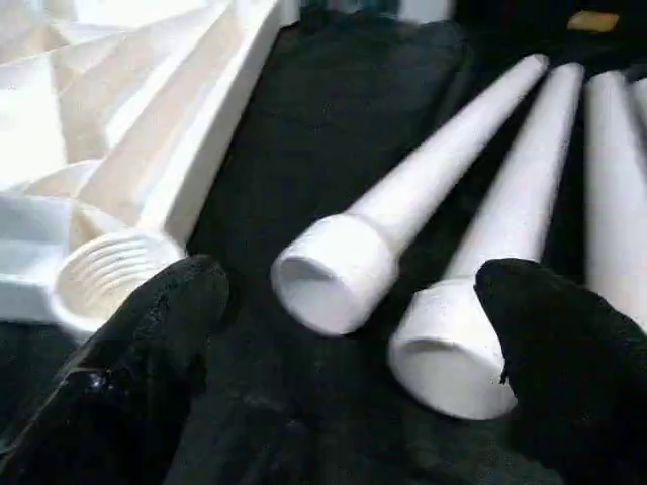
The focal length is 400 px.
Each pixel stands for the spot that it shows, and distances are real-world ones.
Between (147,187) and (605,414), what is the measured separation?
0.786 ft

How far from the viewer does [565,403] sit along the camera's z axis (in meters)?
0.07

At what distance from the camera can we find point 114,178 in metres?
0.23

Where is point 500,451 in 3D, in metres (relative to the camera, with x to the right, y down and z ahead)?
(0.067, 0.077, 0.150)

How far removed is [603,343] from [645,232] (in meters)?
0.18

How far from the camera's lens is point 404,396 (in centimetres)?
16.5

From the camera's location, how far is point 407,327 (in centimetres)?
16.2

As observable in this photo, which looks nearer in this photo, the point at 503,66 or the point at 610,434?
the point at 610,434

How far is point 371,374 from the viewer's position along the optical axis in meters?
0.17

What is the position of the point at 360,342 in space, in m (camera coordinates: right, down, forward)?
(0.017, 0.043, 0.183)

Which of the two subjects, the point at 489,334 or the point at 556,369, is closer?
the point at 556,369

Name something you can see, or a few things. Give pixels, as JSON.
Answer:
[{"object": "threaded corner socket", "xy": [102, 274]}]

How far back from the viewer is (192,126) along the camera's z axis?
0.26m

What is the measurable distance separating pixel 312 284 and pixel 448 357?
0.07 meters

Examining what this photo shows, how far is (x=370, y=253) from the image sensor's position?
0.18m

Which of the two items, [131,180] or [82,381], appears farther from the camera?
[131,180]

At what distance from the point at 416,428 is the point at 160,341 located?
120 millimetres

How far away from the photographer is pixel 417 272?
0.22 m
